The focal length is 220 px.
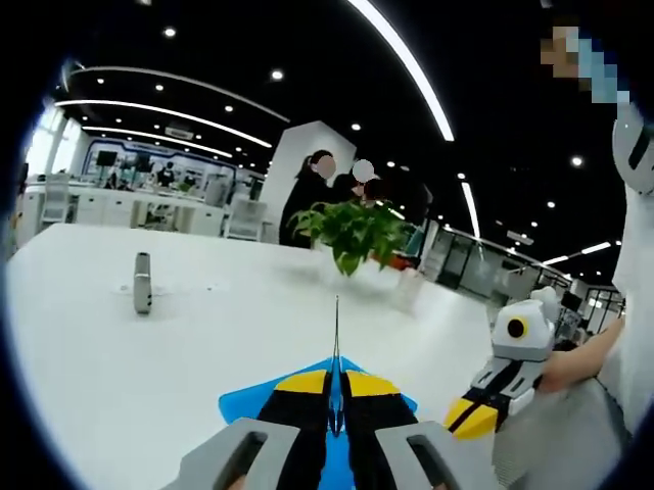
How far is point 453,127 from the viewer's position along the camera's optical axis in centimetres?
196.0

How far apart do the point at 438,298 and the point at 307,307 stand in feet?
2.833

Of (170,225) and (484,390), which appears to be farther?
(170,225)

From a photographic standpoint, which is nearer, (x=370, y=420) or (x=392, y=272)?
(x=370, y=420)

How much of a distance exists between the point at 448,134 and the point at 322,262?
233.2 cm

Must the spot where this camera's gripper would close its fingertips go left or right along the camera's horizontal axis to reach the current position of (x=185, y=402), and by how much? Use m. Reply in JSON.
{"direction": "left", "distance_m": 0.163}

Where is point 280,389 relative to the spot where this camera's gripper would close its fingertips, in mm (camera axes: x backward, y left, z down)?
(36, 29, -6)

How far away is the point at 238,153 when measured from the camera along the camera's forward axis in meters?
4.369

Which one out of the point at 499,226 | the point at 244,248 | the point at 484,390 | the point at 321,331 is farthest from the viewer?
the point at 499,226

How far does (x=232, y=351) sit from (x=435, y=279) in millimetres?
5968

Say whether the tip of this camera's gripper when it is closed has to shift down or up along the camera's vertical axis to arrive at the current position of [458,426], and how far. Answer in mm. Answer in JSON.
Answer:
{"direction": "down", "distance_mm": 80}

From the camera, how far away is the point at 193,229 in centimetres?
203.4

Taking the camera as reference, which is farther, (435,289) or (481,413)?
(435,289)

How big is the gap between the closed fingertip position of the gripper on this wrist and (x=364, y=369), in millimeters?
243

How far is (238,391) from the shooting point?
148 mm

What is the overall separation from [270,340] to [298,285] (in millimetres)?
324

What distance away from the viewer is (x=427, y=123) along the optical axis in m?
2.240

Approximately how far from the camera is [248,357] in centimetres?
26.5

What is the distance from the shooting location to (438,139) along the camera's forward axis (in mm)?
2501

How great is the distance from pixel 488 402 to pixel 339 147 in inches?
141.45

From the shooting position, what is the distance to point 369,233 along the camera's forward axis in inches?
25.76

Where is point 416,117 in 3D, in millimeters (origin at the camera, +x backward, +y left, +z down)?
(-2233, -1016, -1974)

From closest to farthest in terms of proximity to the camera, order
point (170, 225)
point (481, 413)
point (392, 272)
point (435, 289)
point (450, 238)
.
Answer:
point (481, 413)
point (435, 289)
point (392, 272)
point (170, 225)
point (450, 238)

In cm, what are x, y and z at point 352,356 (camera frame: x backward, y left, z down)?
(-35.6, -2.2, 15.9)

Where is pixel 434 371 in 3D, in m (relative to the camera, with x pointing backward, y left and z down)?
(-0.366, -0.190, 0.210)

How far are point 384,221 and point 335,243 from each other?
0.185 m

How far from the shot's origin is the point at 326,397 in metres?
0.077
